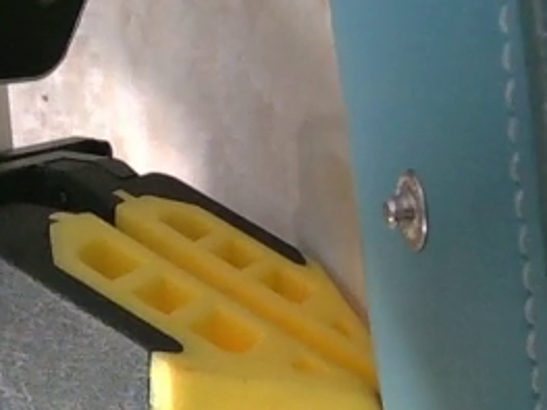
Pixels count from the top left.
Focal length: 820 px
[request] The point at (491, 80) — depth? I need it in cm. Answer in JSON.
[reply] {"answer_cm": 6.6}
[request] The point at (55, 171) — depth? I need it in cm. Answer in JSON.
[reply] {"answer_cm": 16.2}
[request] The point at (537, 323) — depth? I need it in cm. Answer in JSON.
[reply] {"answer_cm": 6.5}
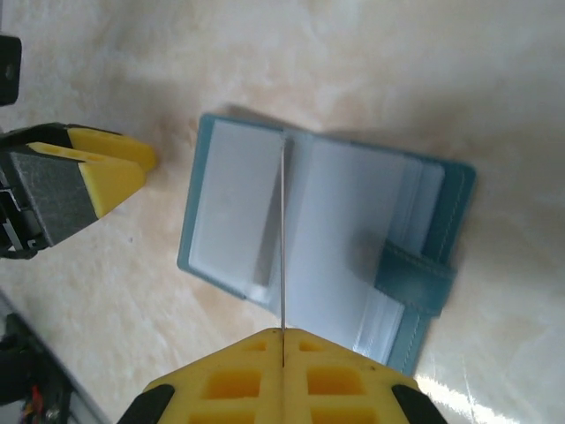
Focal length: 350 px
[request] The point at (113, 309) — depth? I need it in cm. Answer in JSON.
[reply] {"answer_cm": 32.0}
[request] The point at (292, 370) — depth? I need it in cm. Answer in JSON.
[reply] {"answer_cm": 6.9}
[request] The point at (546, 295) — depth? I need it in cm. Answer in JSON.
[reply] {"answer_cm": 12.6}
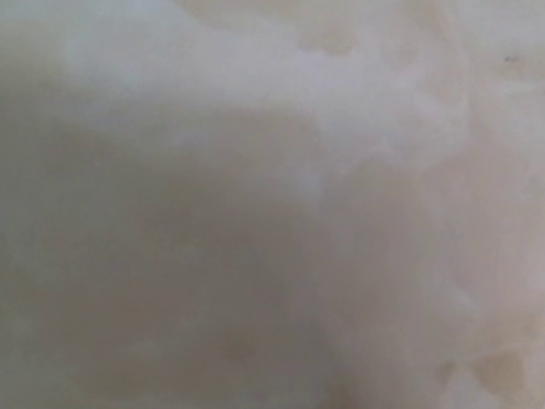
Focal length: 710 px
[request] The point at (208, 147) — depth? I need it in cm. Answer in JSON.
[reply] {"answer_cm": 10.0}
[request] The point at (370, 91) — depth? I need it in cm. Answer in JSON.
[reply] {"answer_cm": 11.0}
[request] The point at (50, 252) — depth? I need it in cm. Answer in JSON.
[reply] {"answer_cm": 9.1}
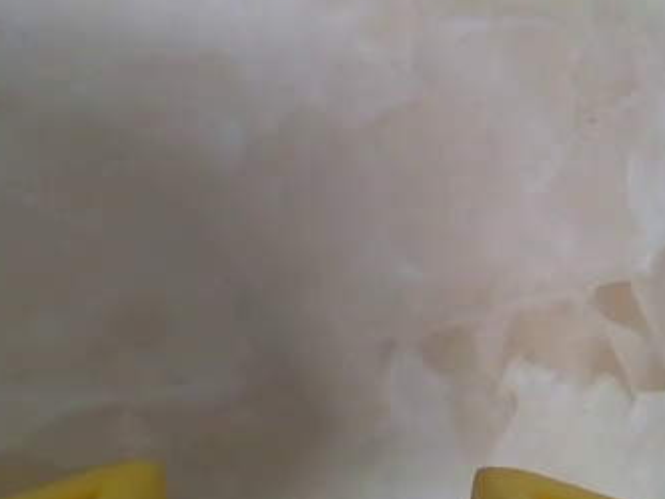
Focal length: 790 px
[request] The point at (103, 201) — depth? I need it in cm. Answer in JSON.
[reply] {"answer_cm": 9.4}
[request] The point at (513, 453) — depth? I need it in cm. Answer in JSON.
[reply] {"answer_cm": 12.5}
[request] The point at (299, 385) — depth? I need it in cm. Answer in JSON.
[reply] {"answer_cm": 10.6}
